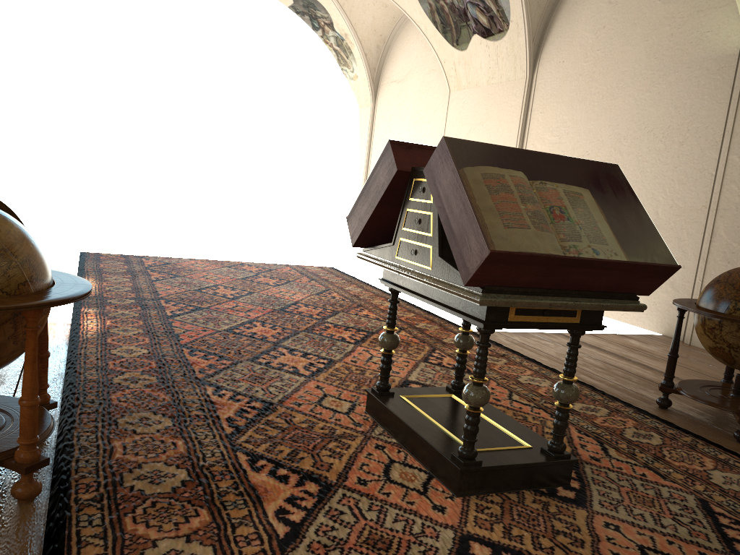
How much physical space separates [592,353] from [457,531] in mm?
5148

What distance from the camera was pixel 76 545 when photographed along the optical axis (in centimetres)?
271

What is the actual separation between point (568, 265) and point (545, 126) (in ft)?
32.4

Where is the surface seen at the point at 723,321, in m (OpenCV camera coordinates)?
(2.90, 0.25, 5.25)

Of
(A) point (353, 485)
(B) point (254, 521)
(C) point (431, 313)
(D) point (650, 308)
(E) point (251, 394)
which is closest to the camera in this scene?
(B) point (254, 521)

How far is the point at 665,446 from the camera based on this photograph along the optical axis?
475 centimetres

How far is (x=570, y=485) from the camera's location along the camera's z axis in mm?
3867

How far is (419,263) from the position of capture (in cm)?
383

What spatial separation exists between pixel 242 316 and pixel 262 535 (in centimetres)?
467

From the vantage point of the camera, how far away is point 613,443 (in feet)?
15.4

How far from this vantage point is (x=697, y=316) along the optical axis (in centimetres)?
553

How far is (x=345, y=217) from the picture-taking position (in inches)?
848

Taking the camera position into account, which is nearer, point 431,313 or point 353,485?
point 353,485

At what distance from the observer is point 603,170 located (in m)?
3.83

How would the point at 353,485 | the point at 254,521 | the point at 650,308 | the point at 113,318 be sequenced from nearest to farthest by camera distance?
the point at 254,521 < the point at 353,485 < the point at 113,318 < the point at 650,308

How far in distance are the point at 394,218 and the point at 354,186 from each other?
55.2 ft

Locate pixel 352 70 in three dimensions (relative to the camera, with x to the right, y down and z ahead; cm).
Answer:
(-56, -691, 2014)

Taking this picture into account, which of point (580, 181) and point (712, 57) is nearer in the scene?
point (580, 181)

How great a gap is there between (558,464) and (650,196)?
7382 mm

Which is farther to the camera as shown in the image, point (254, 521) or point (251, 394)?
point (251, 394)

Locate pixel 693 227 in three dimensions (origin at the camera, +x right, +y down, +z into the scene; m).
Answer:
(4.66, -0.90, 9.23)

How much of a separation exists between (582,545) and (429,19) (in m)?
13.9

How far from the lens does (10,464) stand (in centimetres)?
299
